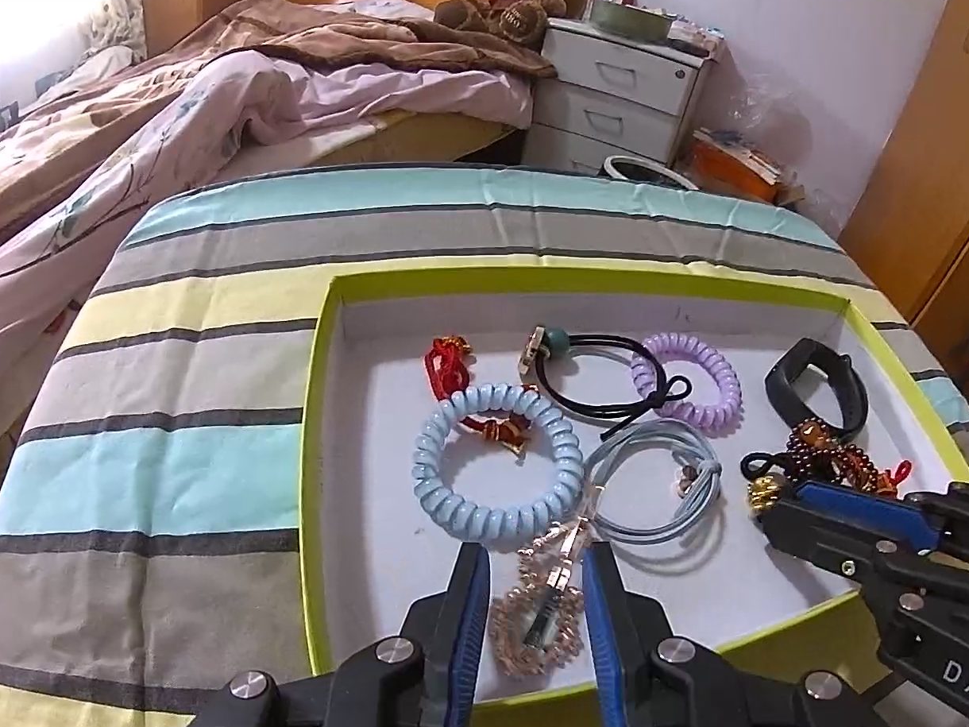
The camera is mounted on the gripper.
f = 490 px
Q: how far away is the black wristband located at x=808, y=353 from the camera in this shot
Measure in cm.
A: The black wristband located at x=808, y=353 sits about 22.1 cm away.
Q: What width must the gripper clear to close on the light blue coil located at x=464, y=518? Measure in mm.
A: 55 mm wide.
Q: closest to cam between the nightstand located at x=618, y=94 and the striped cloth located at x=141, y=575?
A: Pretty sure it's the striped cloth.
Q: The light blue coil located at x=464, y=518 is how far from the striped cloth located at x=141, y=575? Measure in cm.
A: 11.0 cm
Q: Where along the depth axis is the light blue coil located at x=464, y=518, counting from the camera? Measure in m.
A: Its depth is about 0.144 m.
